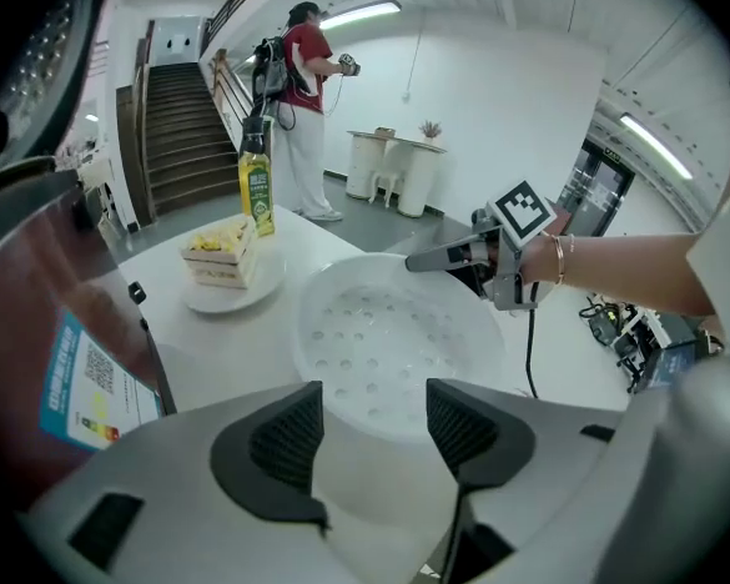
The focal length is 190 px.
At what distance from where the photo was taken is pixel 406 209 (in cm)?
195.8

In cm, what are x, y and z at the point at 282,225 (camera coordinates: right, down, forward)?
(-17.7, -14.2, 37.7)

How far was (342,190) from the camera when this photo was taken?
235.8cm

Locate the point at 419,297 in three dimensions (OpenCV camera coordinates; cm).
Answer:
(7.3, 0.8, 24.6)

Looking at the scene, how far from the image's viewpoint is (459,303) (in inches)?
8.79

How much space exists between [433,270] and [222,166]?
292.4 cm

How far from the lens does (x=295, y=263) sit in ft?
0.947

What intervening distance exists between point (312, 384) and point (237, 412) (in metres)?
0.038

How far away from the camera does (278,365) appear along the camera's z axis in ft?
0.566

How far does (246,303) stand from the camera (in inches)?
8.08

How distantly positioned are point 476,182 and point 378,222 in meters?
1.139

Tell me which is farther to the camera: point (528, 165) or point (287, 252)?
point (528, 165)

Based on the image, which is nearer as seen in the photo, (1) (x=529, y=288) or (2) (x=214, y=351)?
(2) (x=214, y=351)

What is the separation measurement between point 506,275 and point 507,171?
206.2 centimetres

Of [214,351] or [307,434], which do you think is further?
[214,351]

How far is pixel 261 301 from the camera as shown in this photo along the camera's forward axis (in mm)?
225

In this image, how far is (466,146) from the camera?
59.00 inches
